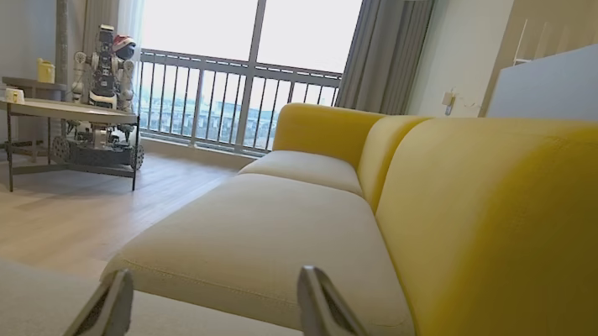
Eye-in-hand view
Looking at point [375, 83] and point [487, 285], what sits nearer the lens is point [487, 285].
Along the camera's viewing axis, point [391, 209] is 4 feet out.
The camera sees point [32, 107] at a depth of 6 feet.
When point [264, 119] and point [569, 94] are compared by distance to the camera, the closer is point [569, 94].
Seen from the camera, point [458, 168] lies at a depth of 3 feet.
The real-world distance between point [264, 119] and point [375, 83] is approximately 3 feet.
